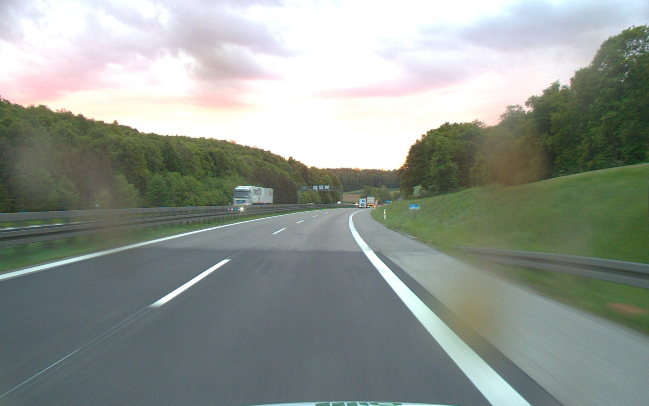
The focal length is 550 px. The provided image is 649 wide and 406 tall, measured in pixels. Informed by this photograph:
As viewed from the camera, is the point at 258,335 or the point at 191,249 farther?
the point at 191,249

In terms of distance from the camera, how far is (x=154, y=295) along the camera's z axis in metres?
9.14

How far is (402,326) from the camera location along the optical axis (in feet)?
23.0

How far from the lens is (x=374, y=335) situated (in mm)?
6420

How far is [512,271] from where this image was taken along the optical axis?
1179 cm

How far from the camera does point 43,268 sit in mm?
12413

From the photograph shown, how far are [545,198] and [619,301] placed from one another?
44.5 feet

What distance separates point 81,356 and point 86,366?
0.48 meters

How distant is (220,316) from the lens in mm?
7510

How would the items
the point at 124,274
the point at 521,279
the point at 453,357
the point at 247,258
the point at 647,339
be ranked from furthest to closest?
the point at 247,258 → the point at 124,274 → the point at 521,279 → the point at 647,339 → the point at 453,357

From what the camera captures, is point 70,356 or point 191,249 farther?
point 191,249

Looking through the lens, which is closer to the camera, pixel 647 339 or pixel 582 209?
pixel 647 339

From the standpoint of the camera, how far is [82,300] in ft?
28.2

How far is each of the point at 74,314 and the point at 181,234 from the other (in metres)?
17.7

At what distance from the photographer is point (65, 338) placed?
20.8ft

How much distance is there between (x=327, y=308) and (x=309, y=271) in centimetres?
434

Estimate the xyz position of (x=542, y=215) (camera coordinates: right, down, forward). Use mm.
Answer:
(6922, 494, 17746)

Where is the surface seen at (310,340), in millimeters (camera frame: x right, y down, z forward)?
(-220, 1532, 6231)

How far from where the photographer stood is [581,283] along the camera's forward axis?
9.00 m

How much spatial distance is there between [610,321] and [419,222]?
910 inches

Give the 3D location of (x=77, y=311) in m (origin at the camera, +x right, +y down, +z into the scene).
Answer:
(-3.65, 1.53, 7.87)

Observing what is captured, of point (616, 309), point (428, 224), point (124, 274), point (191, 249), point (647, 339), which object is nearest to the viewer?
point (647, 339)

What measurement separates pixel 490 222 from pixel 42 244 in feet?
54.9
